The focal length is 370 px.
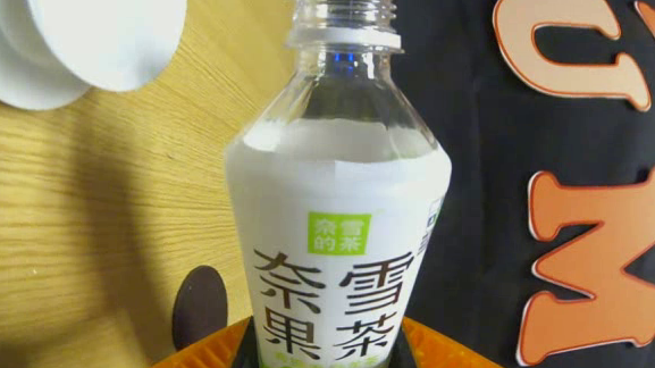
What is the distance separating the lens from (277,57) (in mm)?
493

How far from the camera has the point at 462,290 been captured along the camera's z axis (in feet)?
1.692

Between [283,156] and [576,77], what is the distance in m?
0.654

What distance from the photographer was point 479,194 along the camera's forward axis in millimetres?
531

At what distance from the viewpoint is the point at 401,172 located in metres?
0.073

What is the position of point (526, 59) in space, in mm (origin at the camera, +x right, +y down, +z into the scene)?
(348, -239, 533)

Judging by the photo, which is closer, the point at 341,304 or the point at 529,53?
the point at 341,304

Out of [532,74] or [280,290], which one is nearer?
[280,290]

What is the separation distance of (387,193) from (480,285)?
522mm

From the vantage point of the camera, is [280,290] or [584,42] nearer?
[280,290]

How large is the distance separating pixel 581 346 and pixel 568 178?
12.85 inches

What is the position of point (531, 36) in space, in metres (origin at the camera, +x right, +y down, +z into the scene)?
(0.366, -0.288, 0.524)

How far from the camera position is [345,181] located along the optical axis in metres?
0.070

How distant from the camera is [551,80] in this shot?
520 millimetres

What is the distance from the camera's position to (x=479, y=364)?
0.315 ft

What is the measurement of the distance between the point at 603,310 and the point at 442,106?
491mm

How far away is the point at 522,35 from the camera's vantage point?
53.0 centimetres

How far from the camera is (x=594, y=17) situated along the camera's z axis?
471 mm

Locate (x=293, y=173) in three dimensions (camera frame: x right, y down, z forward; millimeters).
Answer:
(-7, -2, 71)

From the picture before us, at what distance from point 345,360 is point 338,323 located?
22 millimetres

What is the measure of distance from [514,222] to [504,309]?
15.7 centimetres
